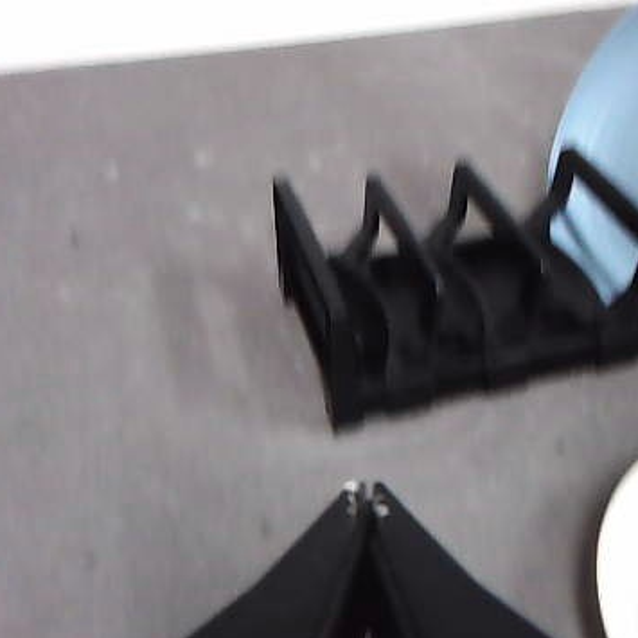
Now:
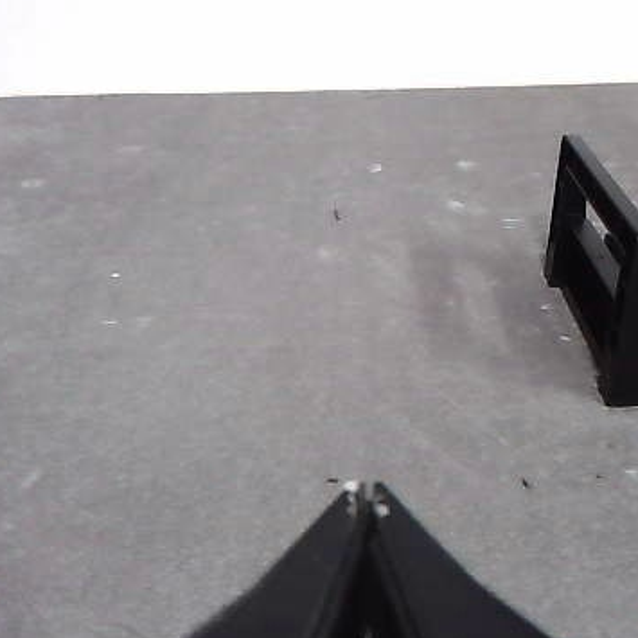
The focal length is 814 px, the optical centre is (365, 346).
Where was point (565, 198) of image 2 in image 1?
[283, 231]
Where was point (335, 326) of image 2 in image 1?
[82, 383]
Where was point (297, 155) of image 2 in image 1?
[27, 163]
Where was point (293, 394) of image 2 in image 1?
[47, 471]
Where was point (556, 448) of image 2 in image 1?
[290, 487]
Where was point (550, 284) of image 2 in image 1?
[286, 306]
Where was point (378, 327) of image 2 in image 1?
[125, 378]
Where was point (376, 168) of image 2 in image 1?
[112, 173]
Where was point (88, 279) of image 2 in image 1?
out of view
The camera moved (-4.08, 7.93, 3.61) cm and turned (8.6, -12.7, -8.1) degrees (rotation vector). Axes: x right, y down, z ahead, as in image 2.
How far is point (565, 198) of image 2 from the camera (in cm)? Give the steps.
In image 1: (283, 231)
Lens distortion: small
Without the rotation = (283, 231) rotated by (-8.6, 12.7, 8.1) degrees = (472, 356)
Parallax in y = 356 - 198 = 158 px
Pixels from centre = 356 - 346 = 10 px
Depth = (focal length · move down - pixels from centre · move ahead) / parallax = (814 · 7.93 - 10 · 3.61) / 158 = (6455.02 - 36.1) / 158 = 6418.92 / 158 = 40.6 cm
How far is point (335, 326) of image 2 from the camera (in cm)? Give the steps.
In image 1: (82, 383)
Lens distortion: small
Without the rotation = (82, 383) rotated by (-8.6, 12.7, 8.1) degrees = (259, 476)
Parallax in y = 476 - 326 = 150 px
Pixels from centre = 476 - 346 = 130 px
Depth = (focal length · move down - pixels from centre · move ahead) / parallax = (814 · 7.93 - 130 · 3.61) / 150 = (6455.02 - 469.3) / 150 = 5985.72 / 150 = 39.9 cm
